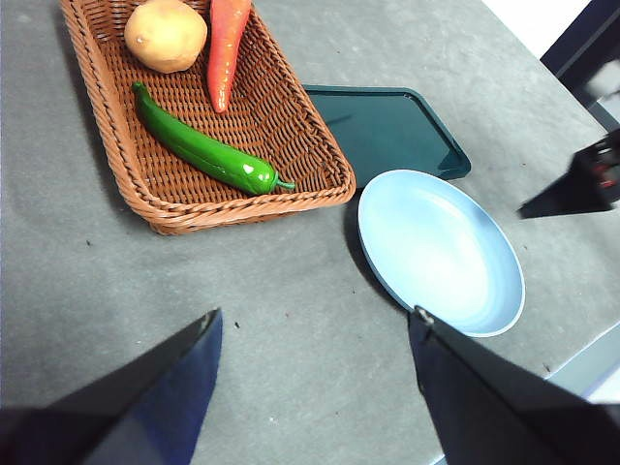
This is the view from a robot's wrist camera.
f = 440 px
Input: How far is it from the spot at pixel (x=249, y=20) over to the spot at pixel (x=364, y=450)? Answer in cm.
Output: 42.5 centimeters
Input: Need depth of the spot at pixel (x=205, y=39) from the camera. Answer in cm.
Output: 43.4 centimeters
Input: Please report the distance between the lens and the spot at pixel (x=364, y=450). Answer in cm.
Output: 31.7 centimeters
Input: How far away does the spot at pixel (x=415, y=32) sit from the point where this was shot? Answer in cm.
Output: 78.7 centimeters
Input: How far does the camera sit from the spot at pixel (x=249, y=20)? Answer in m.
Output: 0.470 meters
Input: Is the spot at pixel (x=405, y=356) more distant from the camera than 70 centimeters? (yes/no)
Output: no
